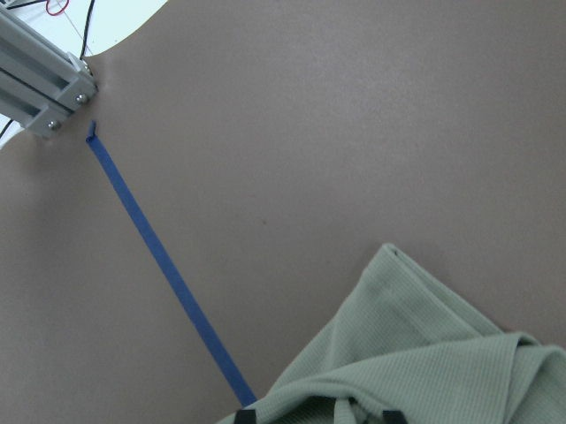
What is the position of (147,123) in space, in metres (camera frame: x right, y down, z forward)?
(-0.109, -0.070, 0.326)

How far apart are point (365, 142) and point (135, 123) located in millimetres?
186

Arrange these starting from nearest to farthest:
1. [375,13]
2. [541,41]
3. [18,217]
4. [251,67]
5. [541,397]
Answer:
[541,397], [541,41], [375,13], [251,67], [18,217]

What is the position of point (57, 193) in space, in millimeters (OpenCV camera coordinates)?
(-187, -14, 336)

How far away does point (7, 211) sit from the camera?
0.348 metres

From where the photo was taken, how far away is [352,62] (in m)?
0.284

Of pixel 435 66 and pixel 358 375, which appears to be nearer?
pixel 358 375

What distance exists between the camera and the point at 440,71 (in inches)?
10.35

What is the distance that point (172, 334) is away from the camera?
0.273 metres

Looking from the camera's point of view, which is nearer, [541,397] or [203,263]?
[541,397]

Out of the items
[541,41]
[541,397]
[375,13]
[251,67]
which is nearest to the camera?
[541,397]

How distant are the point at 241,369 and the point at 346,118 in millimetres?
175

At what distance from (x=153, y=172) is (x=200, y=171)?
0.133 ft

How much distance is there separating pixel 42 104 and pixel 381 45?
0.266 metres

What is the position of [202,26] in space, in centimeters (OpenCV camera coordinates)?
(-6.7, -15.1, 33.4)

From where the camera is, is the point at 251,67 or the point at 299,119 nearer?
the point at 299,119

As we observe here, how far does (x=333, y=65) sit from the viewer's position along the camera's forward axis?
0.288m

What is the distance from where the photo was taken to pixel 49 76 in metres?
0.314

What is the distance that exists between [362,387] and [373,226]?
0.094 meters

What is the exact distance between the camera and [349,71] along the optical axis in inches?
11.14

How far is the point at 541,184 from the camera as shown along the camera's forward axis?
228mm

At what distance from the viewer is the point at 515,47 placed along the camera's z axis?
25.2 cm

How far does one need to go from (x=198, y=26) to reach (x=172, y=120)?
0.278ft
